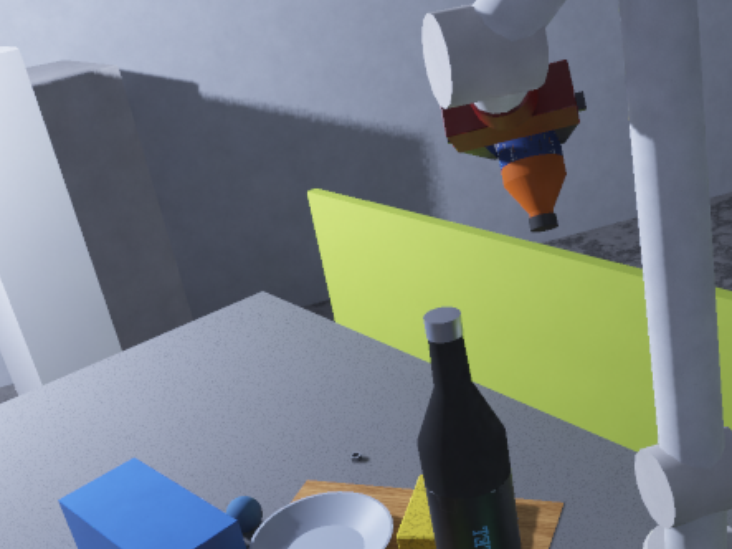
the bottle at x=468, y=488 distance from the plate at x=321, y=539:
28 centimeters
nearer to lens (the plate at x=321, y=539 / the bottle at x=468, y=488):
the bottle
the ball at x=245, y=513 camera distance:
98 centimeters
